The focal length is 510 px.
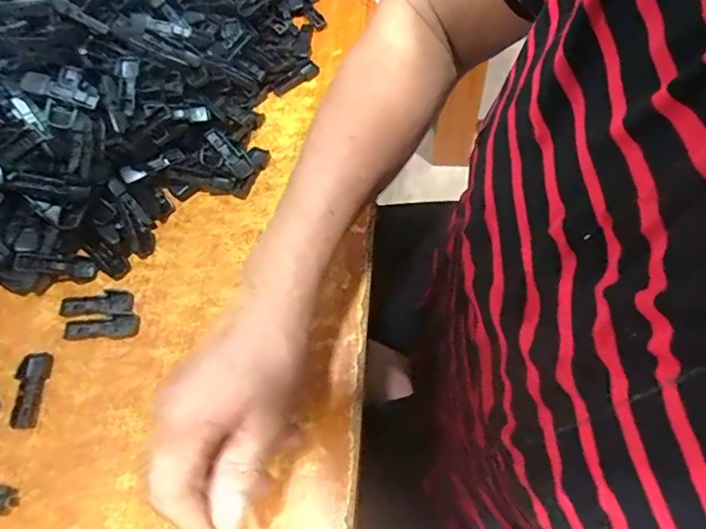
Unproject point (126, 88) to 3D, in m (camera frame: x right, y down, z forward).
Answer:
(-0.181, -0.143, 0.419)

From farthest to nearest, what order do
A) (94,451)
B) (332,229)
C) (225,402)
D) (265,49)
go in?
(265,49) → (94,451) → (332,229) → (225,402)

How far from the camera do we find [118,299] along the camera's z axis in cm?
41.3

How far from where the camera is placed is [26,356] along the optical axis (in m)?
0.405

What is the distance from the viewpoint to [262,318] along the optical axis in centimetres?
27.8

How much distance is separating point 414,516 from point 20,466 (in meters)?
0.312

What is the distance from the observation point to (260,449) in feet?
0.899

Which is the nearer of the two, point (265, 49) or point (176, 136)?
point (176, 136)

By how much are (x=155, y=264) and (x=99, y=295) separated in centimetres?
4.5

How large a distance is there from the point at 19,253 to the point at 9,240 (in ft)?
0.042

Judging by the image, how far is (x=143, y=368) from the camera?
0.395 meters

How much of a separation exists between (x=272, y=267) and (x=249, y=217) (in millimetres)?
156

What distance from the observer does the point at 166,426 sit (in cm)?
26.5

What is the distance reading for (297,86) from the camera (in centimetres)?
49.4

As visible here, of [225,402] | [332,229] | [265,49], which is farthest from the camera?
[265,49]

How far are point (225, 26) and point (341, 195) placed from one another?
0.946 ft

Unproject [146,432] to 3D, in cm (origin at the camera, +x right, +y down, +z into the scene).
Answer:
(-14.1, 11.4, 37.8)

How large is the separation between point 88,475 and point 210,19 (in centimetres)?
39.2

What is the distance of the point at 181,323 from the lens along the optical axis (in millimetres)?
407

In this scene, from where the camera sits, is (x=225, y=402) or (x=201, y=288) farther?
(x=201, y=288)

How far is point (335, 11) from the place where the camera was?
1.749 ft

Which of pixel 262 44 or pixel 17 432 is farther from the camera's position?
pixel 262 44

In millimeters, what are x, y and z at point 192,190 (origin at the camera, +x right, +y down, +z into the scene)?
(-135, -65, 446)
